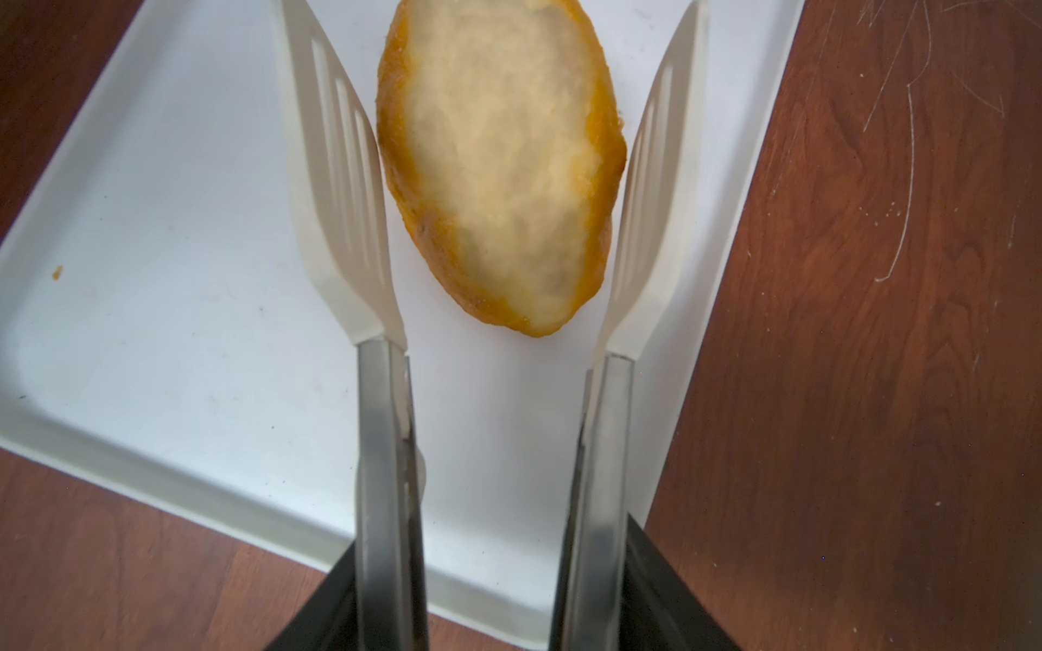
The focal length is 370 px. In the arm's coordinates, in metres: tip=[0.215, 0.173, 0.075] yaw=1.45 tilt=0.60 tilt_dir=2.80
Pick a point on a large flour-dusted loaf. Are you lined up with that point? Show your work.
Large flour-dusted loaf: at (497, 114)
Where the gripper would land if lowered straight down: (483, 464)
Gap right in the image ≈ -0.004 m
Gap up in the image ≈ 0.106 m
Image right, in the arm's axes = (cos(yaw), sin(yaw)) = (cos(1.45), sin(1.45)) = (0.121, 0.993)
Image up, in the arm's axes = (-sin(yaw), cos(yaw)) = (-0.993, 0.121)
Move = gap right * image right + gap up * image up = -0.004 * (0.121, 0.993) + 0.106 * (-0.993, 0.121) = (-0.106, 0.009) m
Target = tip + move = (0.215, 0.173) + (-0.106, 0.009) = (0.109, 0.182) m
Length of the move = sqrt((-0.106)^2 + 0.009^2) = 0.106 m
Lined up (within 0.02 m)? 0.106 >= 0.02, so no
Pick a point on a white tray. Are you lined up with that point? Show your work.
White tray: at (179, 358)
Where the gripper would land if lowered straight down: (483, 464)
Gap right in the image ≈ -0.121 m
Gap up in the image ≈ 0.041 m
Image right, in the arm's axes = (cos(yaw), sin(yaw)) = (cos(1.45), sin(1.45)) = (0.121, 0.993)
Image up, in the arm's axes = (-sin(yaw), cos(yaw)) = (-0.993, 0.121)
Move = gap right * image right + gap up * image up = -0.121 * (0.121, 0.993) + 0.041 * (-0.993, 0.121) = (-0.055, -0.115) m
Target = tip + move = (0.215, 0.173) + (-0.055, -0.115) = (0.160, 0.058) m
Length of the move = sqrt((-0.055)^2 + (-0.115)^2) = 0.127 m
Lined up (within 0.02 m)? 0.127 >= 0.02, so no
